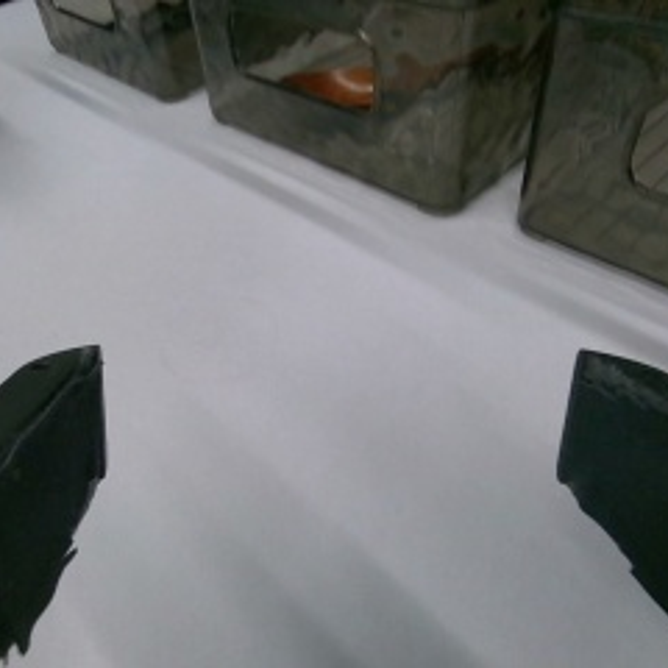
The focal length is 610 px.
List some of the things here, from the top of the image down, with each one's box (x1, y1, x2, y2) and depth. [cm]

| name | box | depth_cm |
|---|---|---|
| gray translucent plastic bin | [192, 0, 551, 212] | 20.3 |
| orange object | [281, 67, 376, 111] | 27.7 |

